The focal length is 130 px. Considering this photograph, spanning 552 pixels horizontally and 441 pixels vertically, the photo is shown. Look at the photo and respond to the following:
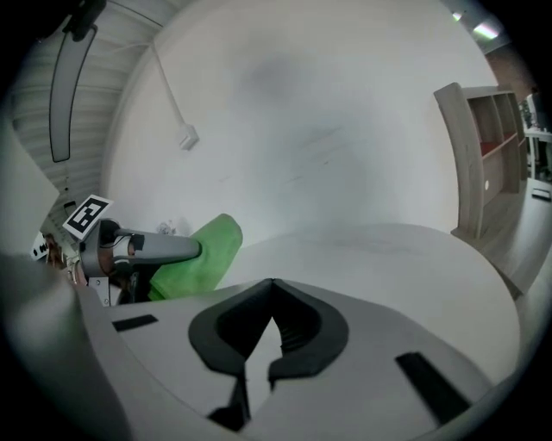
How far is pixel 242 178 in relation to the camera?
49.1 cm

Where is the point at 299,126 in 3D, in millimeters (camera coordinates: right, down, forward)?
(85, -301, 377)

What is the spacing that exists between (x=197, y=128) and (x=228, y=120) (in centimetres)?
16.9

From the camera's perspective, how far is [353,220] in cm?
43.1

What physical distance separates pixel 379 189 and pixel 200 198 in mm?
744

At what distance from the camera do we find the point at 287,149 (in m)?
0.41

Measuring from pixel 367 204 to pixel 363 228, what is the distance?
17.0 cm

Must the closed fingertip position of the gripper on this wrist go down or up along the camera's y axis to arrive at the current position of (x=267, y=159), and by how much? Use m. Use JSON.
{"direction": "up", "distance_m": 0.257}

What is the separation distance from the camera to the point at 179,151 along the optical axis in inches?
20.29

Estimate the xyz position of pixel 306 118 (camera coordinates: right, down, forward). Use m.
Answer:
(0.106, -0.324, 0.361)

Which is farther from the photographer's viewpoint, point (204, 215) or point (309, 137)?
point (204, 215)

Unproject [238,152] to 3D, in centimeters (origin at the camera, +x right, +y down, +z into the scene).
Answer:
(-13.6, -24.7, 45.7)

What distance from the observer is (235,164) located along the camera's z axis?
1.571ft

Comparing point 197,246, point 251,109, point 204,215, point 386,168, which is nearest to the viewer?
point 197,246

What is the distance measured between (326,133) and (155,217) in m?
1.12

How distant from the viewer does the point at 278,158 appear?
43.3cm

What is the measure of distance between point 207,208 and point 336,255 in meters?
0.57

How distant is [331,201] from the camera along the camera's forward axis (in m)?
0.43

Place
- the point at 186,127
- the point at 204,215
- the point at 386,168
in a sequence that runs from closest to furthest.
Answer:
the point at 386,168 < the point at 186,127 < the point at 204,215

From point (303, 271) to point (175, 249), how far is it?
24.5cm

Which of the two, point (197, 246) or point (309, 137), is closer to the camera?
point (197, 246)

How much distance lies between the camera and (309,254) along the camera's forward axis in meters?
0.32

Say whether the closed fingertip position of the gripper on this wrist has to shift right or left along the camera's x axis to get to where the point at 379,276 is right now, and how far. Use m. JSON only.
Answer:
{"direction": "right", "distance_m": 0.174}

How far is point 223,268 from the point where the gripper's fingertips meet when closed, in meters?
0.09

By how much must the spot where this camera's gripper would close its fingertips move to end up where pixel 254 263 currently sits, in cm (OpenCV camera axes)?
(-5.8, 10.2, 31.3)

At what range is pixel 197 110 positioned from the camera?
0.43 meters

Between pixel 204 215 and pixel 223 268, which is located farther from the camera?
pixel 204 215
